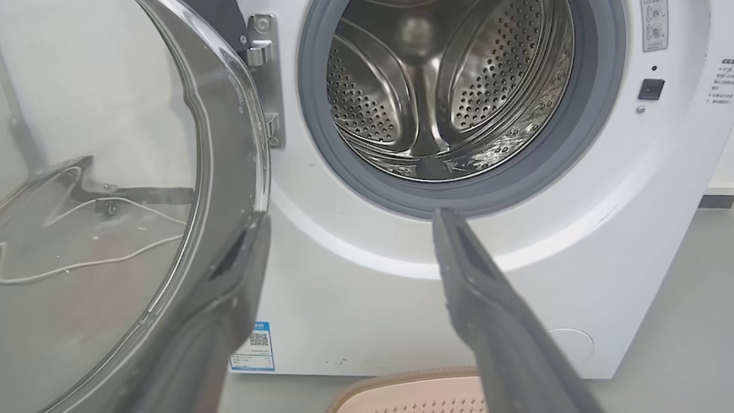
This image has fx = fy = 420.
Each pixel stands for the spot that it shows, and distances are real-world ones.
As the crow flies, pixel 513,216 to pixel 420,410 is 277 millimetres.
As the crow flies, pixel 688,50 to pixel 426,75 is 456 millimetres.
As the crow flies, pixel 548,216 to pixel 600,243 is 73 millimetres.
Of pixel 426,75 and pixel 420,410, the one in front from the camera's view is pixel 420,410.
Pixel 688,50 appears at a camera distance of 414 millimetres.
